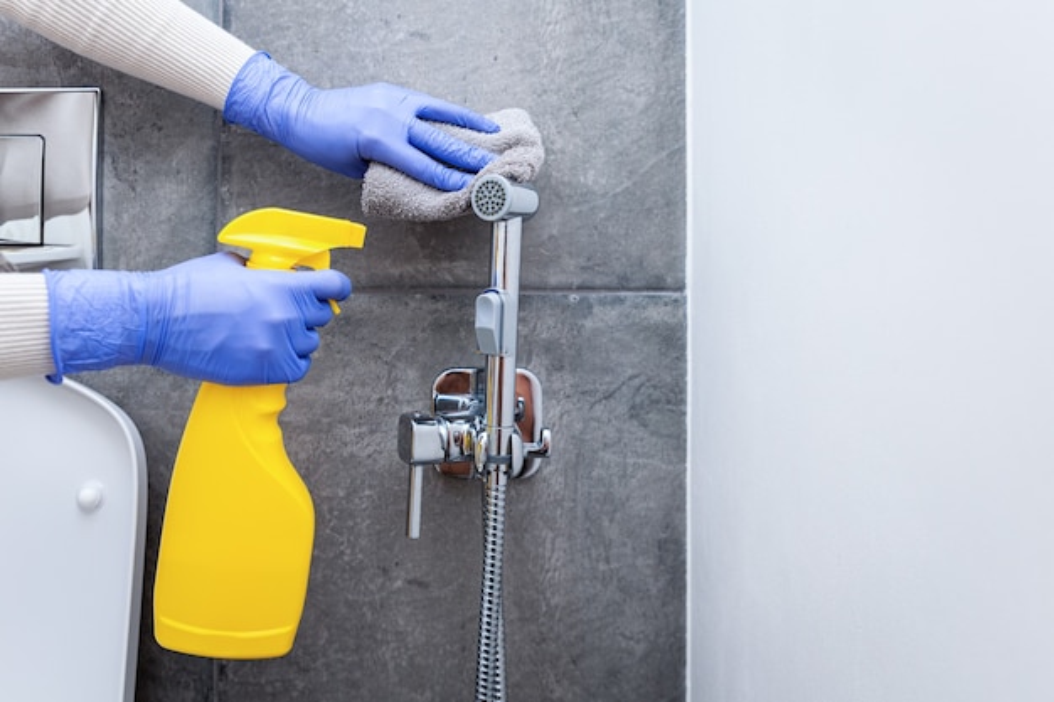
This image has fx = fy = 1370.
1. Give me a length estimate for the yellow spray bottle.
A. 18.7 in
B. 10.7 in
B
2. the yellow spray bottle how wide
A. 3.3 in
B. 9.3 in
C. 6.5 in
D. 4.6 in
A
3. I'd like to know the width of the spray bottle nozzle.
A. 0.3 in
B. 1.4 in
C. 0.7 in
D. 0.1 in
B
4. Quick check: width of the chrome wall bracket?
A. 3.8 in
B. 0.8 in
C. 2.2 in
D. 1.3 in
A
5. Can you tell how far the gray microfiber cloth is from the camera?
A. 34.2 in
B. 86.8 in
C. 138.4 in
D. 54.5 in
A
